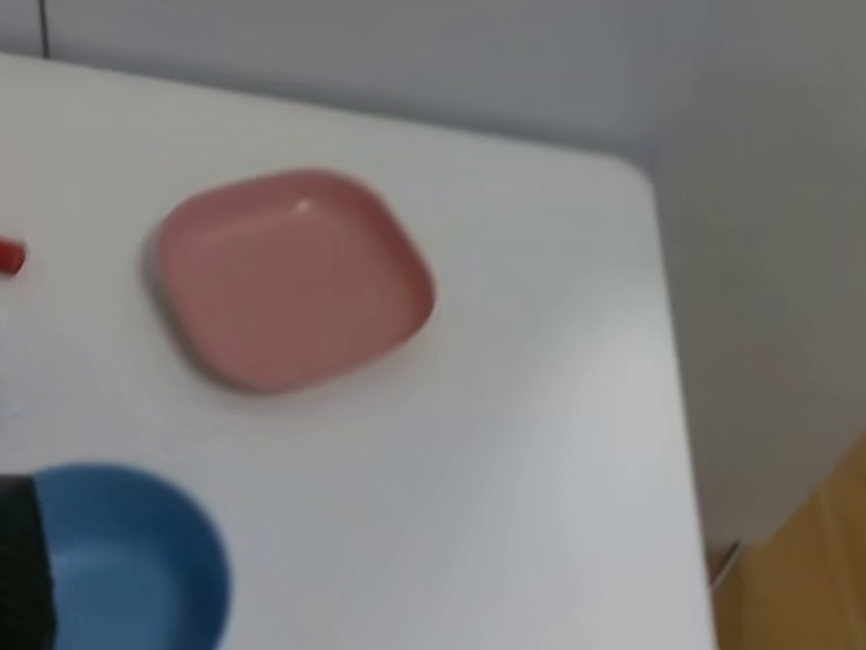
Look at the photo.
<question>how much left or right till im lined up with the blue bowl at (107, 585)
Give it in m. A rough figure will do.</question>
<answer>Left: 0.15 meters.</answer>
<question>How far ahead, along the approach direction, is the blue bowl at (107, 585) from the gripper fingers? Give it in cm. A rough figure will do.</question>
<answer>27 centimeters.</answer>
